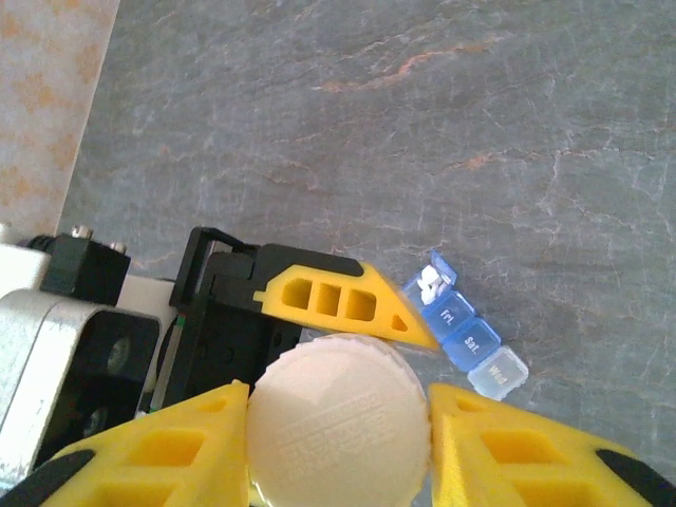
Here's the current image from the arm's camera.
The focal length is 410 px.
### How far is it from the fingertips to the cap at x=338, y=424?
Around 1.0 cm

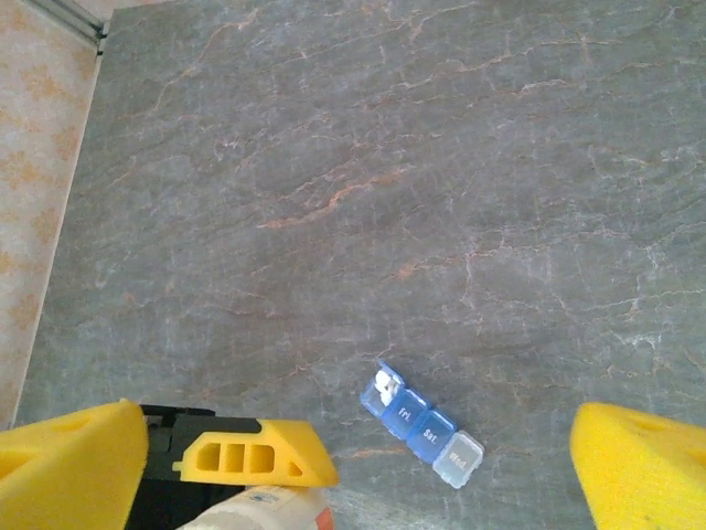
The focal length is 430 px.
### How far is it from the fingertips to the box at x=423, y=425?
Around 30.7 cm

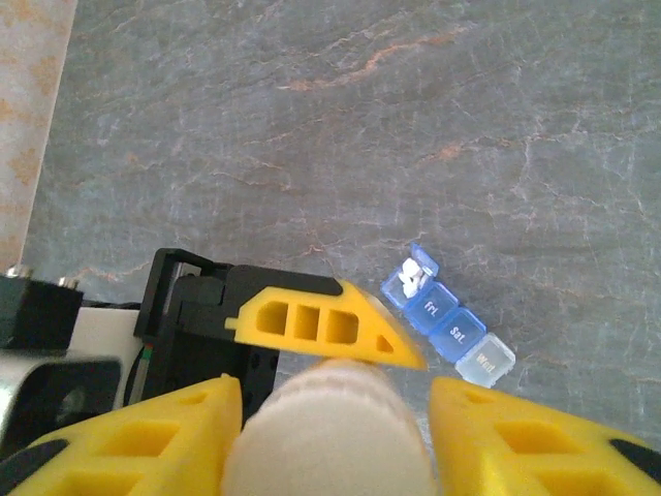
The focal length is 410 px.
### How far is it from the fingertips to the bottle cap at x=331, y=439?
Around 2.0 cm

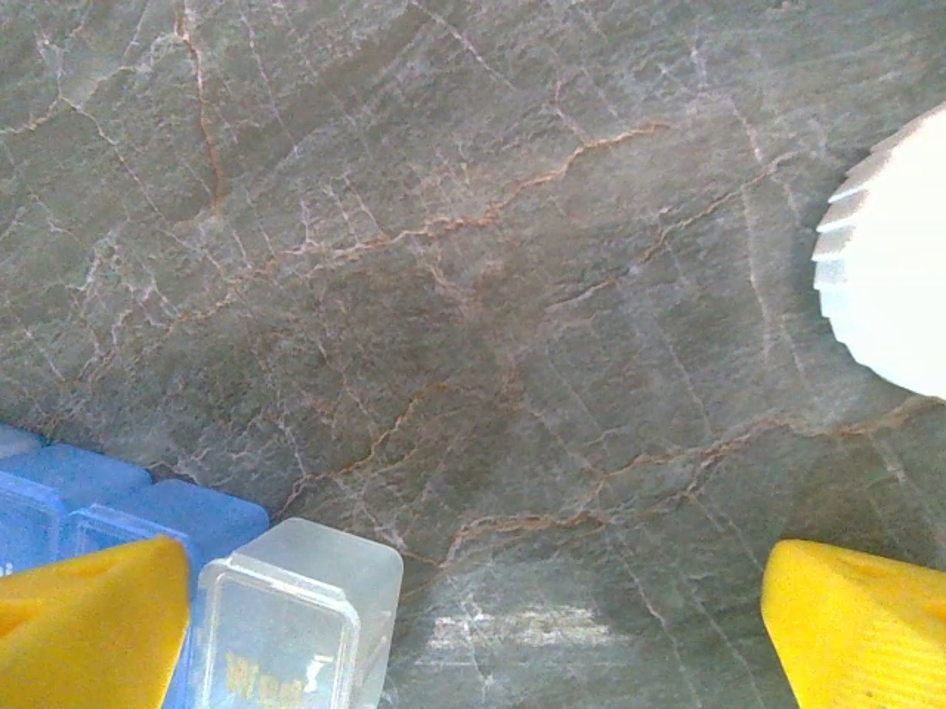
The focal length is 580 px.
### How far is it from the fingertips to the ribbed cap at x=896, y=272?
Around 7.2 cm

